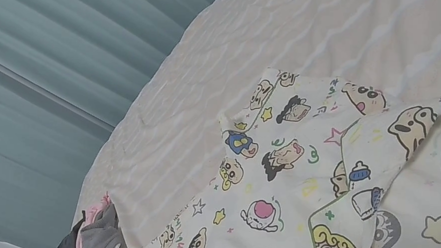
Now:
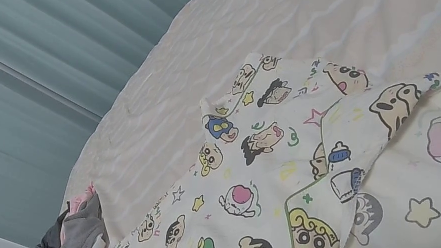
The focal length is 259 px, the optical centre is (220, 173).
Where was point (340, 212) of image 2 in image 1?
[361, 228]
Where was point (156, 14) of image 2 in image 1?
[167, 24]
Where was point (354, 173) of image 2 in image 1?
[374, 191]
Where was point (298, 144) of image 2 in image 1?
[318, 161]
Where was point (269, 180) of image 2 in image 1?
[291, 196]
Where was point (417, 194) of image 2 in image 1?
[432, 211]
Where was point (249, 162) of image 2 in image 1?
[270, 178]
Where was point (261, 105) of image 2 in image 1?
[280, 122]
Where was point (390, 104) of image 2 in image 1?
[407, 126]
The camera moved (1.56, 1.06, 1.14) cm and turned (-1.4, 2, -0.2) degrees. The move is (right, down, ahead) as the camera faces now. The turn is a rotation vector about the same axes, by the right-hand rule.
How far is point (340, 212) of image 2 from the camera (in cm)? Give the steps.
In image 1: (361, 228)
Lens distortion: too large to triangulate
Estimated depth ≈ 18.4 cm
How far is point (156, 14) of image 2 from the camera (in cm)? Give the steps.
In image 1: (167, 24)
Lens distortion: too large to triangulate
Estimated depth ≈ 128.2 cm
